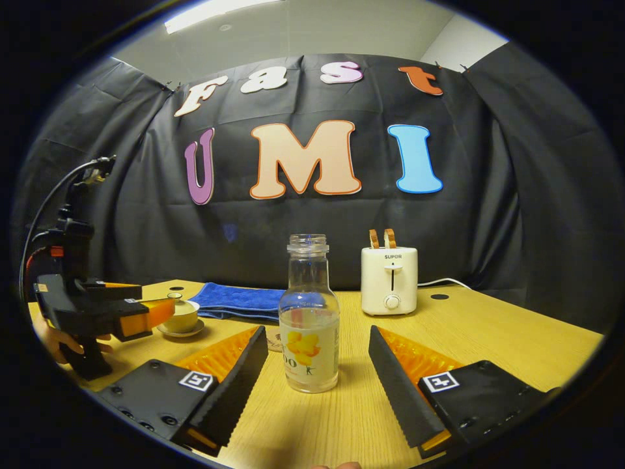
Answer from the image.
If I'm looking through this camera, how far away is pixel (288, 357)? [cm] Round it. Approximately 17 centimeters
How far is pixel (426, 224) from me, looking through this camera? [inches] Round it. Approximately 23 inches
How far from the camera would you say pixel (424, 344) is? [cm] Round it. Approximately 25 centimeters
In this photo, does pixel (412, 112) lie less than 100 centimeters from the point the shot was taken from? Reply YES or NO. YES
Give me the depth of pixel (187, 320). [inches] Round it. Approximately 11 inches
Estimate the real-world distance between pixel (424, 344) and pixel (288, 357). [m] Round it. Approximately 0.23 meters
